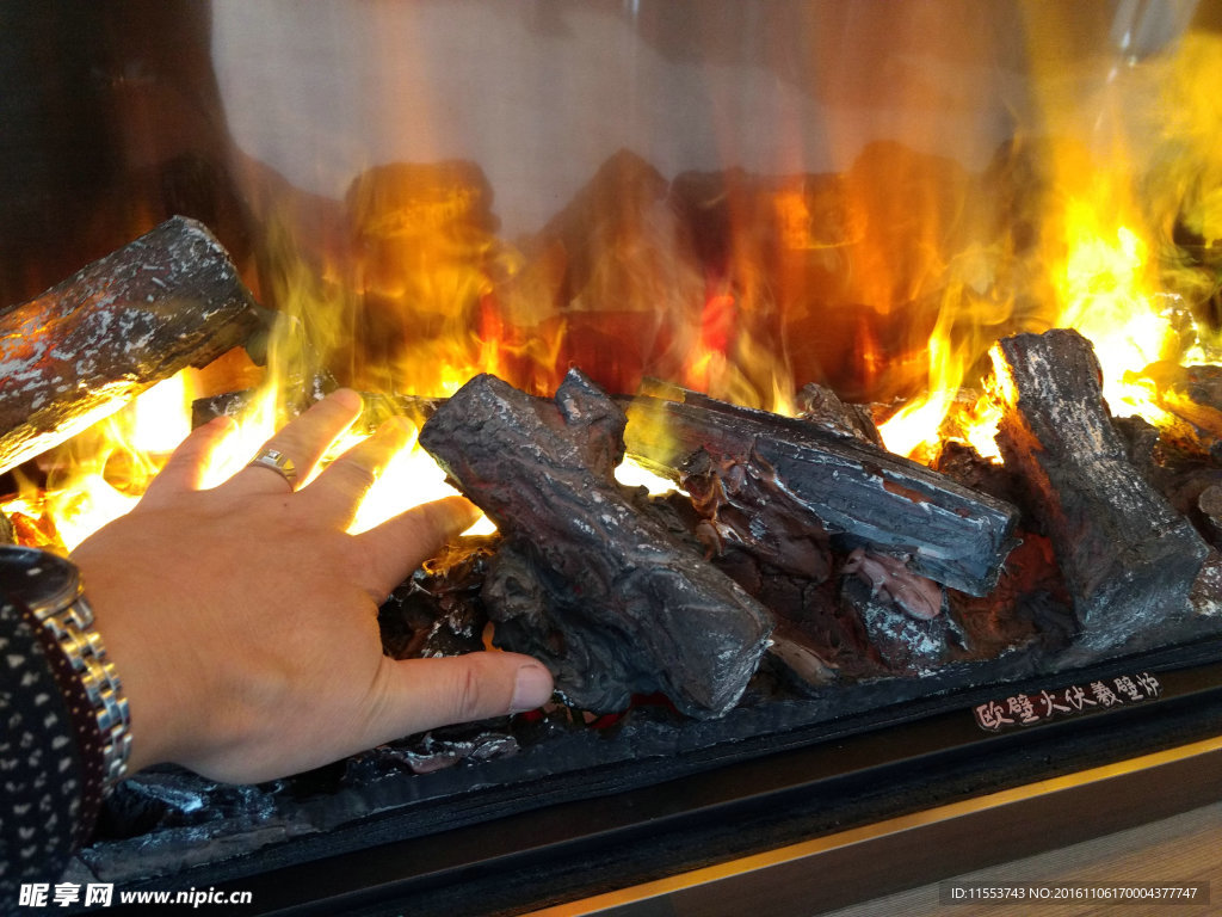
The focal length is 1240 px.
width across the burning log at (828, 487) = 1.4 inches.
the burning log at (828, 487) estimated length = 5.7 inches.
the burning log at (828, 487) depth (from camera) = 17.6 inches.
